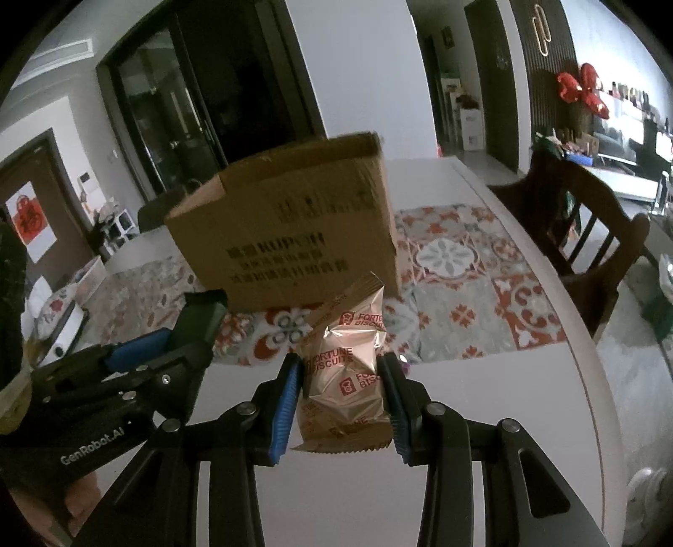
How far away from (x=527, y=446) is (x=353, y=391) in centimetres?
6.9

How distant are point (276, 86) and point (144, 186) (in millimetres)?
1292

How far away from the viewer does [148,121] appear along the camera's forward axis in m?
1.223

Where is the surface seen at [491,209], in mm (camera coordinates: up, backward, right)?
(133, -362, 250)

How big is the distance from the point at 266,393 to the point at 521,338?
8.92 inches

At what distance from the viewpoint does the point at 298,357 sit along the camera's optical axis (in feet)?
0.362

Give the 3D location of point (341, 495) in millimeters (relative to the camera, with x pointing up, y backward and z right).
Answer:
(-149, -145, 1)

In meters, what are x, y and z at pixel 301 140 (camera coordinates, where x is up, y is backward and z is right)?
(0.931, -1.420, -0.242)

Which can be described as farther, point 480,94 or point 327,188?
point 480,94

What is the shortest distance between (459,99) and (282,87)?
2802mm

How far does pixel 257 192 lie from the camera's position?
0.200 m

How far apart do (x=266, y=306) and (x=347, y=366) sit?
8.70 inches

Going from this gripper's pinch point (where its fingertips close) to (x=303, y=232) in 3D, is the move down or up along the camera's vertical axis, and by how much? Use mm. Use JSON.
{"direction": "up", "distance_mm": 87}

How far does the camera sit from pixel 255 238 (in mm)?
234

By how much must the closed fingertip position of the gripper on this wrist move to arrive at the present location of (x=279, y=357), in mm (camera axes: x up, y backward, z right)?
(-32, -126, -64)

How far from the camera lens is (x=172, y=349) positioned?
5.58 inches

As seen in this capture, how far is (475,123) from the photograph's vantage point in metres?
2.504

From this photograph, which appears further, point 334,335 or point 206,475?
point 206,475

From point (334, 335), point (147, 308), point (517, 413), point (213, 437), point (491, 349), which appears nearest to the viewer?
point (213, 437)

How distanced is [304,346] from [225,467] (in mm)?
72

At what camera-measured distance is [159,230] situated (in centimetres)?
81.0

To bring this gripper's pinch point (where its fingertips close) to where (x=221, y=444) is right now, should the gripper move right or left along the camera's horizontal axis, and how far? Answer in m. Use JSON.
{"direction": "left", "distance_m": 0.034}

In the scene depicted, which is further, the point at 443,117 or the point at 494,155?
the point at 443,117

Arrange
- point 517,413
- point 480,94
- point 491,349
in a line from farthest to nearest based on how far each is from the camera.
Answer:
point 480,94 > point 491,349 > point 517,413

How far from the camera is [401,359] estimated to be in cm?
22.1

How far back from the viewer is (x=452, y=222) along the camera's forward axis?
1.171ft

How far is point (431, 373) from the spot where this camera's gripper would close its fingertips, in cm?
11.2
